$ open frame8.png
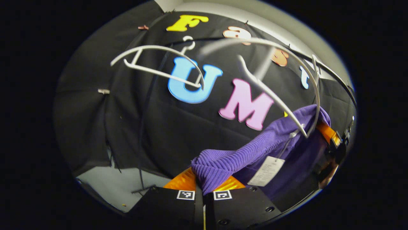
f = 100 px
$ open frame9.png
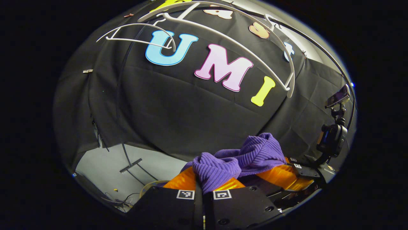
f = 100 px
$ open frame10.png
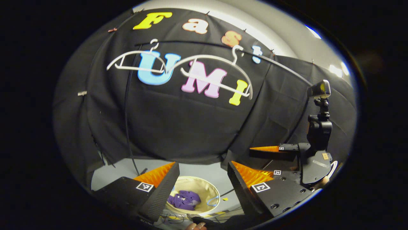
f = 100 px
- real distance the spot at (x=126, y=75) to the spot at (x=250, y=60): 1045 mm
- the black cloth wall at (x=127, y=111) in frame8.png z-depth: 636 mm
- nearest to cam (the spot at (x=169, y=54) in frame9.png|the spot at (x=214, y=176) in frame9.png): The spot at (x=214, y=176) in frame9.png
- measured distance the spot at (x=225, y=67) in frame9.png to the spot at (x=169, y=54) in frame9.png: 353 mm
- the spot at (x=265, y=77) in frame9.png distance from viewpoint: 575 mm
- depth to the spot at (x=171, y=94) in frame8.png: 636 mm
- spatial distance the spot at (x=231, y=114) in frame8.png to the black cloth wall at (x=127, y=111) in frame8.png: 776 mm
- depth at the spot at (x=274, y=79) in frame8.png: 564 mm
